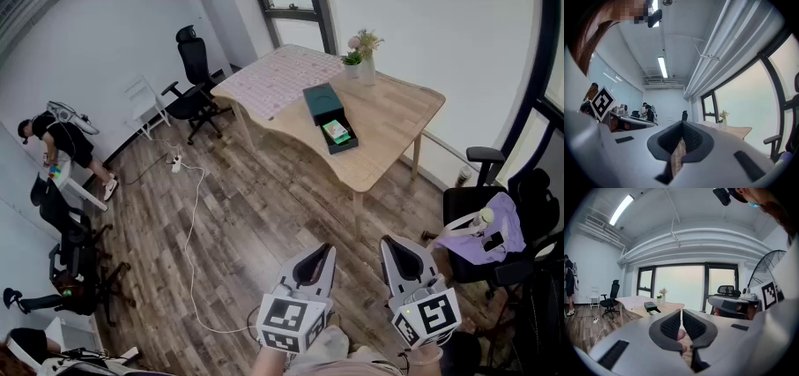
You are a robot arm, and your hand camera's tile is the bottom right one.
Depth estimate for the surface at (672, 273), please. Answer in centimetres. 168.9
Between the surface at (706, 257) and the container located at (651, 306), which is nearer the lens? container located at (651, 306)
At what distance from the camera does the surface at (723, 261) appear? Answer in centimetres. 117.9
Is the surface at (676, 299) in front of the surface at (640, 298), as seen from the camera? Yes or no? no
